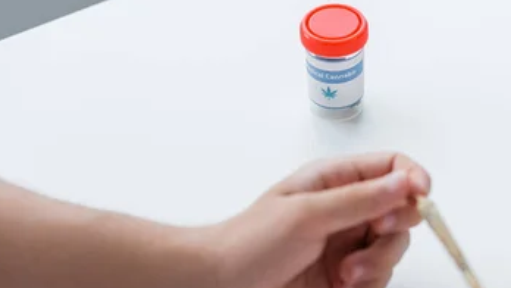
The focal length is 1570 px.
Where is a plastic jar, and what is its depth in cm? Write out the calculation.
Position in the image: (335, 60)
Edges: (334, 5), (336, 119)
Span in pixels = sqrt((336 - 334)^2 + (119 - 5)^2) = 114 px
Real span: about 6.7 cm
Distance from the camera = focal length * real span / span in pixels = 1570 * 6.7 / 114 = 92.3 cm
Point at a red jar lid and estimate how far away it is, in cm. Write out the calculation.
Position in the image: (334, 31)
Edges: (301, 31), (367, 30)
Span in pixels = sqrt((367 - 301)^2 + (31 - 30)^2) = 66 px
Real span: about 3.9 cm
Distance from the camera = focal length * real span / span in pixels = 1570 * 3.9 / 66 = 92.8 cm
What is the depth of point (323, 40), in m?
0.908
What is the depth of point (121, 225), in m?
0.846
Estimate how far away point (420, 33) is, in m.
0.990
